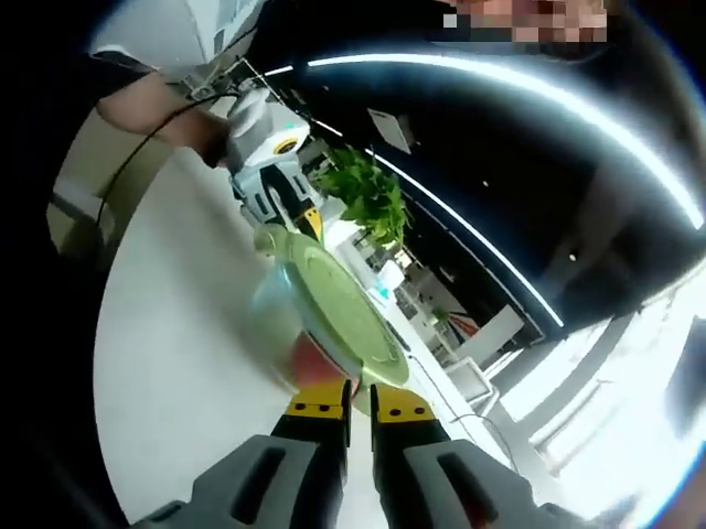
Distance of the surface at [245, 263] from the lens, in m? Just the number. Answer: 0.24
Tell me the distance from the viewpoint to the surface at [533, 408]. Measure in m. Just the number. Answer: 1.79
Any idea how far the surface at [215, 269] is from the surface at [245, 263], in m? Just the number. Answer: 0.06
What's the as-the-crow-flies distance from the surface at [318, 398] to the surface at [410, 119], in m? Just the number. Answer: 4.09
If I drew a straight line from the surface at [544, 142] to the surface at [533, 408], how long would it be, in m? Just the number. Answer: 2.84
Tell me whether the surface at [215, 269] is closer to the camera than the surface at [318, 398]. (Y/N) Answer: N.
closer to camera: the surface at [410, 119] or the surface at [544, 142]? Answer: surface at [544, 142]
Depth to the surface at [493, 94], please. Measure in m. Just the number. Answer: 1.59
